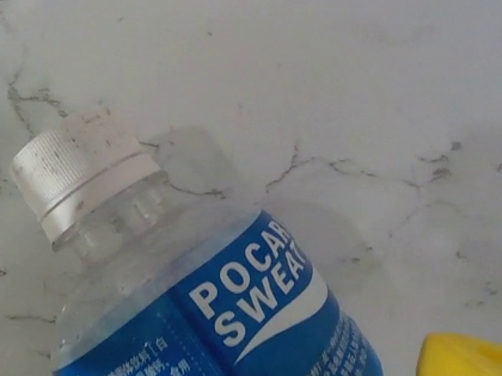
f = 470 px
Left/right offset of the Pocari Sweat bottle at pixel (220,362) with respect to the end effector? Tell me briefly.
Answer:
For the Pocari Sweat bottle at pixel (220,362): 0.4 centimeters right.
